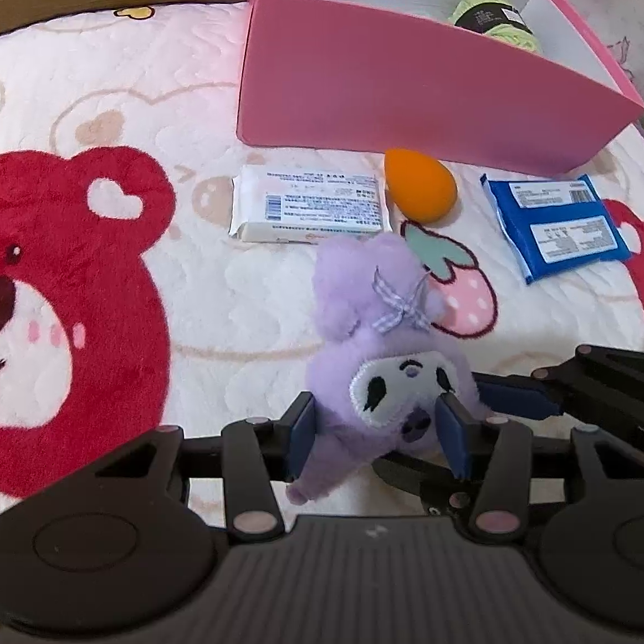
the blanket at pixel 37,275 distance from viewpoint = 6 inches
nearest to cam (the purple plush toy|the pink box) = the purple plush toy
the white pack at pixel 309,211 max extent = 3 inches
